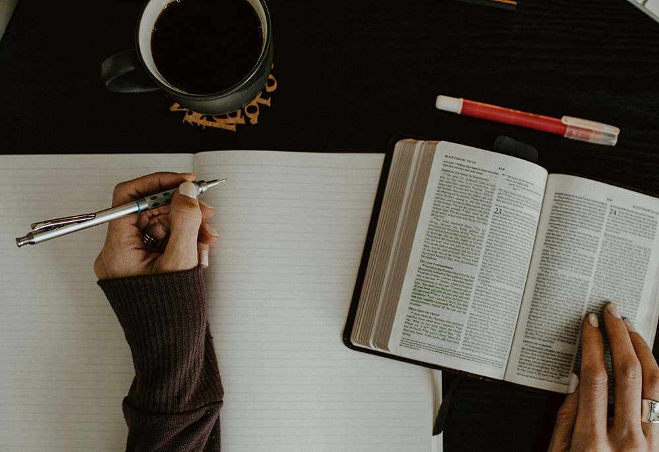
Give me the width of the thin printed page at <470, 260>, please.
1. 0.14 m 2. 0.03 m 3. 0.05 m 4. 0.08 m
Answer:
4.
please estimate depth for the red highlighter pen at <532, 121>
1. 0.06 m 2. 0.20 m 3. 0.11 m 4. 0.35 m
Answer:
4.
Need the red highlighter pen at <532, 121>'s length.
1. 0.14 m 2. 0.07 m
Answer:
1.
